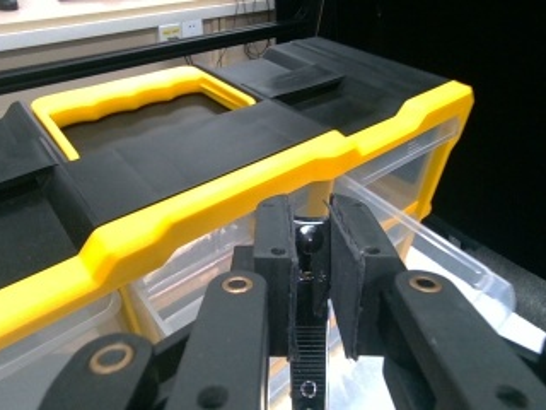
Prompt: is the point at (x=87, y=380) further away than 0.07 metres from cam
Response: No

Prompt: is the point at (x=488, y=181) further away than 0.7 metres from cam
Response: Yes

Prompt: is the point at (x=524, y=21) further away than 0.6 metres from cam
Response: Yes

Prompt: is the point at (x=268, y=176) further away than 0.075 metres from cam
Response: Yes

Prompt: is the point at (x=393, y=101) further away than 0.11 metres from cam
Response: Yes

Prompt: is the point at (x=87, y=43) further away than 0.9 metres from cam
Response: Yes

